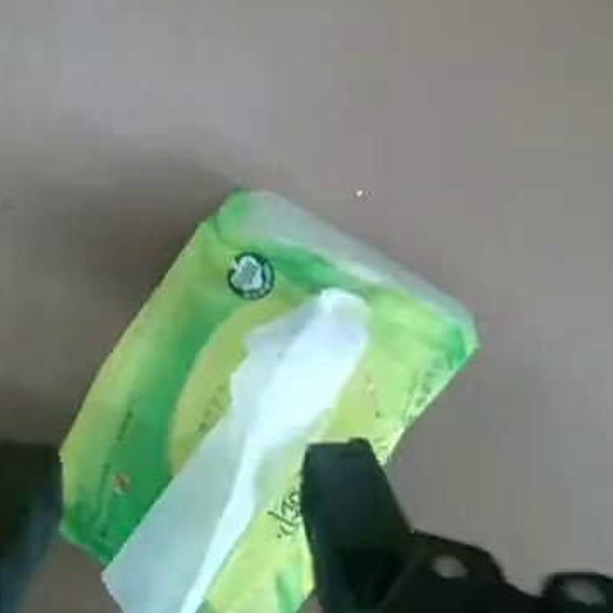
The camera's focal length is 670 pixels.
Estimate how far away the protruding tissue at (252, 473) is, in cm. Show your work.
Actual size ≈ 2.9 cm
Edge pixels: (200, 442), (282, 492)
Apparent size = √((282 − 200)² + (492 − 442)²) = 96 px
Distance from the camera = focal length × actual size ÷ apparent size = 670 × 2.9 ÷ 96 = 20.2 cm
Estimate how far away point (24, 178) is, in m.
0.252
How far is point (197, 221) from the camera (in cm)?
25.9
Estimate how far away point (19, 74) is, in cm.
24.7
